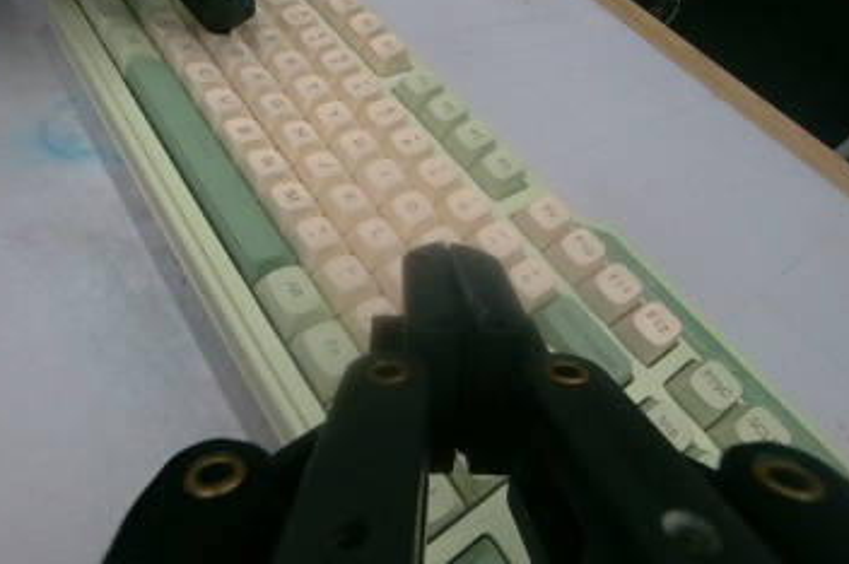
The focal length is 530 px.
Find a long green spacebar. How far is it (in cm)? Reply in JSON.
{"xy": [244, 227], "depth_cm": 17.9}
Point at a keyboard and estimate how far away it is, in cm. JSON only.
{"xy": [314, 160], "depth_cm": 20.2}
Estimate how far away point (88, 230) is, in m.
0.195
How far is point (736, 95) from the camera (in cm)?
43.0
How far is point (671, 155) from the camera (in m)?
0.323
